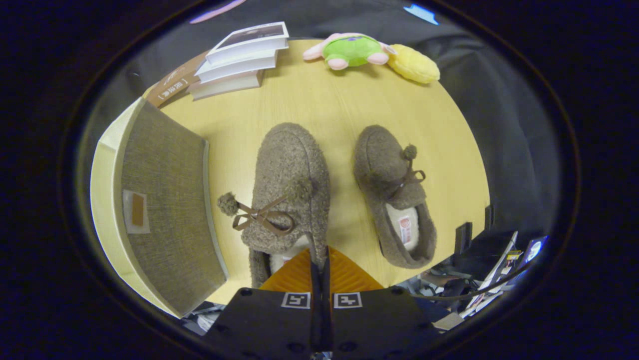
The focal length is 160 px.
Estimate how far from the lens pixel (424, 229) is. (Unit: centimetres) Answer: 18.2cm
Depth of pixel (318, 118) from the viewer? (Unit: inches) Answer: 10.2in
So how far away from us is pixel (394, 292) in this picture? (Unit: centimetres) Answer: 6.1cm
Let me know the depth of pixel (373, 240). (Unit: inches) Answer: 9.3in
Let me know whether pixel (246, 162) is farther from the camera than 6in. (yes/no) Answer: yes
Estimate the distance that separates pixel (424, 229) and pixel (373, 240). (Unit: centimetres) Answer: 8.5cm
